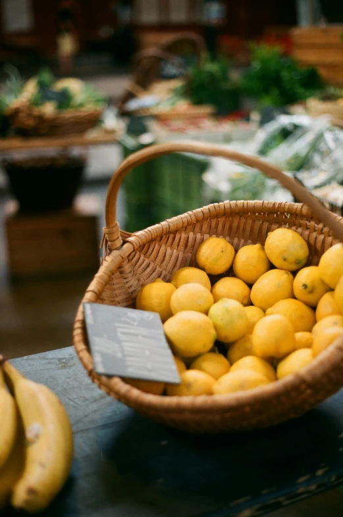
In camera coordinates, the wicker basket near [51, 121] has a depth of 3.64 meters.
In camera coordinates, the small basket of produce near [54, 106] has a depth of 3.71 meters.
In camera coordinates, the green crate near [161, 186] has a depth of 3.69 meters.
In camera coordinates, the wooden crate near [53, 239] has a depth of 3.68 meters.
